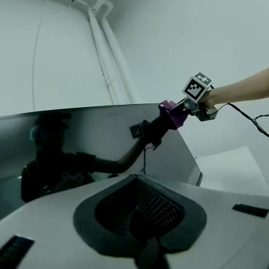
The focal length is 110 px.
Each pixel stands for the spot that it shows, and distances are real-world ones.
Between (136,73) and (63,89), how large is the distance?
723 mm

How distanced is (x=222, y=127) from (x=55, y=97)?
115.0 centimetres

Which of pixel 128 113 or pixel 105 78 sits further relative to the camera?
pixel 105 78

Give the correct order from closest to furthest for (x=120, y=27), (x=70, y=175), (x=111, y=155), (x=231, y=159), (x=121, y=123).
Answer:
1. (x=70, y=175)
2. (x=111, y=155)
3. (x=121, y=123)
4. (x=231, y=159)
5. (x=120, y=27)

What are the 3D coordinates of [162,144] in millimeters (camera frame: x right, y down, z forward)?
(87, 32, 338)

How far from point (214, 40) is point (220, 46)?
0.081m

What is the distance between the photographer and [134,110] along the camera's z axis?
0.323 m

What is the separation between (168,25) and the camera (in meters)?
0.714

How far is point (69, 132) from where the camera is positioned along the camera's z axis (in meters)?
0.182

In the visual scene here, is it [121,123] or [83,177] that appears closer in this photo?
[83,177]

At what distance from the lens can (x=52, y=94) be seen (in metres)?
0.502

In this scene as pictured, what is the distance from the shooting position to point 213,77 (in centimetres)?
65.7

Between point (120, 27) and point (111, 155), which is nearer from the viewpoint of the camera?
point (111, 155)

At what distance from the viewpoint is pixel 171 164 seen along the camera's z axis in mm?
324

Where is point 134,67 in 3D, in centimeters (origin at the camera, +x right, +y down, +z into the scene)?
(-0.7, -69.7, 99.2)

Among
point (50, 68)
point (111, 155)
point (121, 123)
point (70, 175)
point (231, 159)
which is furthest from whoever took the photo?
point (231, 159)

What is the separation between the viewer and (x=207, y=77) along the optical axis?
284 mm

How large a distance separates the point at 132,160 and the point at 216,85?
0.875 m

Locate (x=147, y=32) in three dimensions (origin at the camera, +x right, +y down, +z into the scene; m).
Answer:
(0.126, -1.054, 0.832)

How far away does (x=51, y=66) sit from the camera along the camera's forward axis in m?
0.507

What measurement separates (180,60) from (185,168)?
875mm

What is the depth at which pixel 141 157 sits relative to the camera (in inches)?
10.43

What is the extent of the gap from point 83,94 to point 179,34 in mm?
986
